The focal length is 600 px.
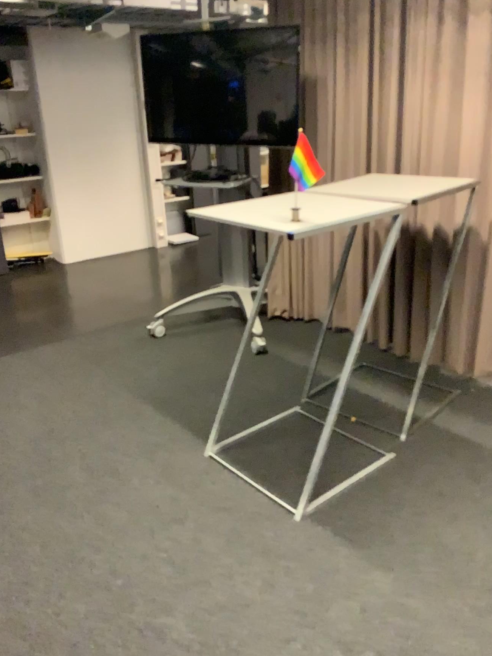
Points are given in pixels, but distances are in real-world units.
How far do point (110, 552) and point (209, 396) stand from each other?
3.99 feet

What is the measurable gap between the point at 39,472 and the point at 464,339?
2183 mm

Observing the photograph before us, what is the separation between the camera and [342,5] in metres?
3.25

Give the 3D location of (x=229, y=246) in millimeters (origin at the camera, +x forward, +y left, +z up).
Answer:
(4165, 117, 569)

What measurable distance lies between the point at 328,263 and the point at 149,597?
8.26 ft

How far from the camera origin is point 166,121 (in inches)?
149

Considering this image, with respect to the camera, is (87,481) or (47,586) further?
(87,481)

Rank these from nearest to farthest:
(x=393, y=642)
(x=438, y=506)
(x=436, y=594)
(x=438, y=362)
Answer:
(x=393, y=642) → (x=436, y=594) → (x=438, y=506) → (x=438, y=362)

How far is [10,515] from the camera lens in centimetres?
236

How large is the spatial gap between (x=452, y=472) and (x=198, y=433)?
1166 mm

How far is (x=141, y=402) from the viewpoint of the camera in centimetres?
319

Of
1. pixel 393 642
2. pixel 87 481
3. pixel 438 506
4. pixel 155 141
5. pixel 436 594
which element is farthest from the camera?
pixel 155 141

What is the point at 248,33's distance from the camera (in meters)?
3.42

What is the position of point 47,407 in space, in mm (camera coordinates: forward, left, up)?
(3162, 1037, -417)

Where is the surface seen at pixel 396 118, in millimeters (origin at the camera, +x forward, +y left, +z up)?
(3177, -807, 1122)

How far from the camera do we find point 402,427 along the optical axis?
2819mm

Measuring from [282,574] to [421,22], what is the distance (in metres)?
2.61

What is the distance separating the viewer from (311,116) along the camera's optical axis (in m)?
3.65

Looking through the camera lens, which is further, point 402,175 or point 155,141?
point 155,141

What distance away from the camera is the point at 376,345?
3624 mm

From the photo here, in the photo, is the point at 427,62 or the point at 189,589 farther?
the point at 427,62

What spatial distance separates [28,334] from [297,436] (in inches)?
88.1

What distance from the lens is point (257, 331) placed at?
2601mm
